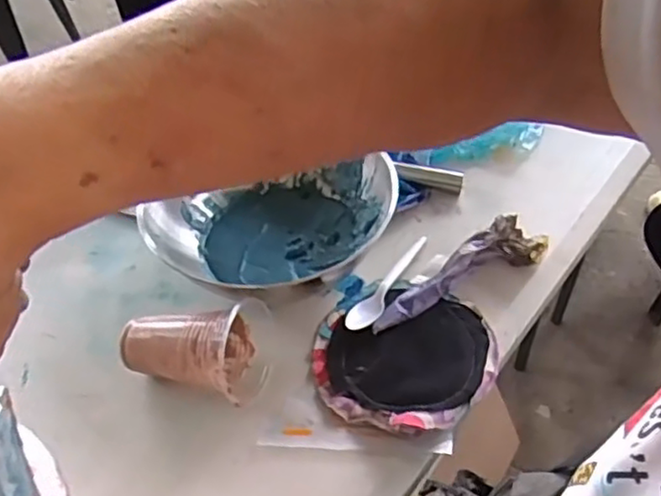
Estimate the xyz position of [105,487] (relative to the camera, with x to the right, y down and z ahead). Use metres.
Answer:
(-0.184, 0.198, 0.566)

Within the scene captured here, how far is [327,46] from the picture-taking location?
204 mm

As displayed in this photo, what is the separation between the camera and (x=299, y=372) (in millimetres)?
632

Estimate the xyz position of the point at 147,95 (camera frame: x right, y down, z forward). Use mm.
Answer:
(-48, -40, 185)

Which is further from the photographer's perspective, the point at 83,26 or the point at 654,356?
the point at 83,26

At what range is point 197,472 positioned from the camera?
0.570m

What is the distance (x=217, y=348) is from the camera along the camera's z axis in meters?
0.572

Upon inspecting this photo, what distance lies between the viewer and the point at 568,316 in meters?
1.560

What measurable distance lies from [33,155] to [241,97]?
2.19 inches

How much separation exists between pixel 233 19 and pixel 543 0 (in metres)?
0.102

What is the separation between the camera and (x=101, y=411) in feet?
2.040

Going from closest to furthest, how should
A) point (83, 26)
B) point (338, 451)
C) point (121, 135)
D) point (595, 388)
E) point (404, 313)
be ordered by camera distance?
point (121, 135), point (338, 451), point (404, 313), point (595, 388), point (83, 26)

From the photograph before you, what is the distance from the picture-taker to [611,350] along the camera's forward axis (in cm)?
146.8

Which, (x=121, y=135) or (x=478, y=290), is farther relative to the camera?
(x=478, y=290)

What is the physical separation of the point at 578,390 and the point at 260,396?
1.001 meters

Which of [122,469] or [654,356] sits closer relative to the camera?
[122,469]

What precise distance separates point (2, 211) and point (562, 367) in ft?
4.675

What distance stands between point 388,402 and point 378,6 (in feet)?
1.406

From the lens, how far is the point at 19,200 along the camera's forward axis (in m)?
0.174

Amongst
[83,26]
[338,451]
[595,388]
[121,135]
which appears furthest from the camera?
[83,26]

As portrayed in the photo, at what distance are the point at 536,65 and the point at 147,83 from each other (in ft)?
0.431

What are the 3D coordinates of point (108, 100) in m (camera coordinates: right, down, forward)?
(-0.057, -0.038, 0.183)

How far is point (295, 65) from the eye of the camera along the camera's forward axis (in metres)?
0.201
